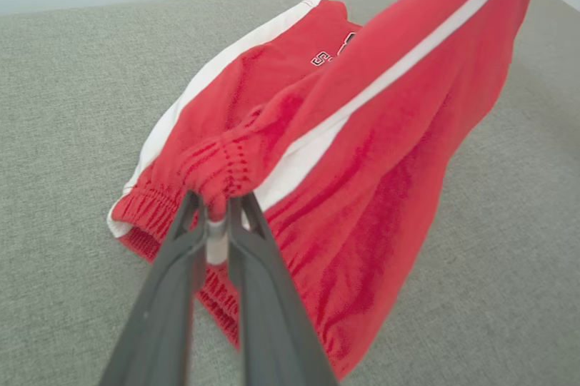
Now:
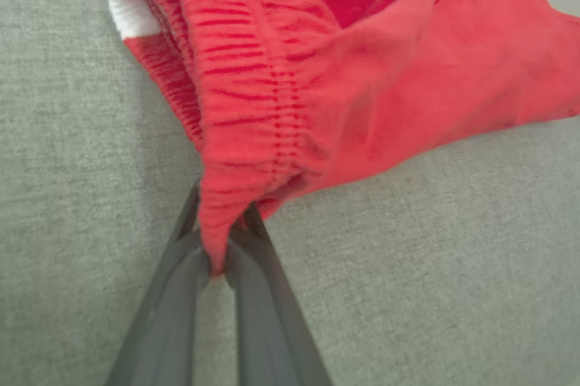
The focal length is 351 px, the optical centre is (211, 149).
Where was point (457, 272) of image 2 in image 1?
out of view
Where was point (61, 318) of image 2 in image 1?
out of view
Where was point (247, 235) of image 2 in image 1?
on the gripper
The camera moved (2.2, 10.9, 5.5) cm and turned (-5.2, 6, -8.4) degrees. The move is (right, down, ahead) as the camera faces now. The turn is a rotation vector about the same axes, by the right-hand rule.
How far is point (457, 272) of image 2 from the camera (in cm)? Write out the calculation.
In image 1: out of view, so can't triangulate
Depth: about 13.0 cm
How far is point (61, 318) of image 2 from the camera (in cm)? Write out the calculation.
In image 1: out of view, so can't triangulate
Depth: about 8.3 cm
